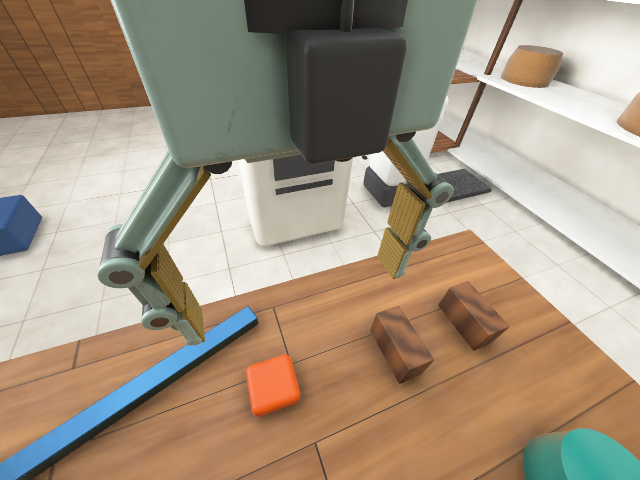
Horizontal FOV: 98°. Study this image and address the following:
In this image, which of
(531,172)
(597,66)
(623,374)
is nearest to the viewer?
(623,374)

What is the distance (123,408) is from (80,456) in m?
0.066

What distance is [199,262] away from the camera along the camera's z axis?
1515 mm

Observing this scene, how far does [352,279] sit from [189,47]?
520 mm

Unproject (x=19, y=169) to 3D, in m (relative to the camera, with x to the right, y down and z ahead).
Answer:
(-2.223, -0.522, 2.043)

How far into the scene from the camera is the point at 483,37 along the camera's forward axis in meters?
2.490

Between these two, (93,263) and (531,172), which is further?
(531,172)

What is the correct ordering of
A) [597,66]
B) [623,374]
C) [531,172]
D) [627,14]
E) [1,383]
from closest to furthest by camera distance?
[1,383], [623,374], [627,14], [597,66], [531,172]

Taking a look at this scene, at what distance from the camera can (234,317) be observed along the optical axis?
18.62 inches

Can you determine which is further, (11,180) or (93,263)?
(11,180)

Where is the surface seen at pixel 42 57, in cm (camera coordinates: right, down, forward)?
(-244.5, -160.8, 243.3)

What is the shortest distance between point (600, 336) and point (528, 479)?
4.756 feet

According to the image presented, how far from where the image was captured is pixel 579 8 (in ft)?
6.073

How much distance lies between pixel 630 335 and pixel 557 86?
168.0 cm

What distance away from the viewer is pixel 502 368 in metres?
0.456

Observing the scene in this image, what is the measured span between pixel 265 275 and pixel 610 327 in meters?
1.737

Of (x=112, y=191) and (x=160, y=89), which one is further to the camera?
(x=112, y=191)

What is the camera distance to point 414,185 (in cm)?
20.3

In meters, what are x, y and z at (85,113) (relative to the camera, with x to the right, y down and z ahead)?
(-2.346, -1.266, 2.763)

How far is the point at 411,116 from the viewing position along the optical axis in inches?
4.76

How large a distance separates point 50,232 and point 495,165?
316.6cm

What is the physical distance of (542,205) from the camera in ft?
6.341

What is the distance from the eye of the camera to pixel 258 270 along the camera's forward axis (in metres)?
1.496
